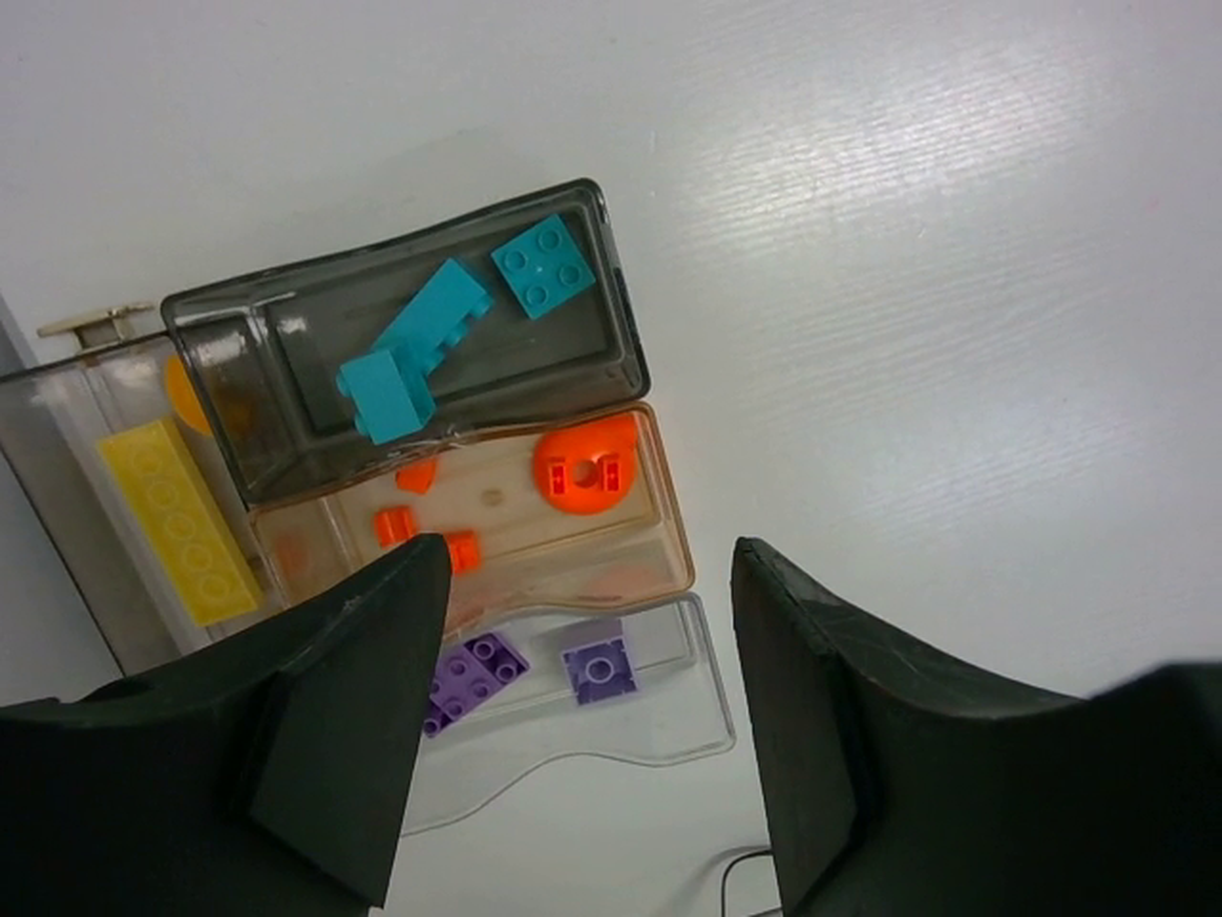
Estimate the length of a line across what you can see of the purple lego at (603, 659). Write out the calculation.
Actual span ≈ 3.0 cm
Opposite edges: (566, 669), (627, 653)
Apparent span = √((627 - 566)² + (669 - 653)²) = 63 px
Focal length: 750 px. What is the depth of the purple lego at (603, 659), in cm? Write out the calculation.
Distance from the camera = focal length × actual span / apparent span = 750 × 3.0 / 63 = 35.7 cm
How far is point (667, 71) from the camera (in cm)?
30.3
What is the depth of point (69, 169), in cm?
30.3
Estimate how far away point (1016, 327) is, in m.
0.342
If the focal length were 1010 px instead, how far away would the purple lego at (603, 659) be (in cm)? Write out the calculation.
Distance from the camera = focal length × actual span / apparent span = 1010 × 3.0 / 63 = 48.1 cm
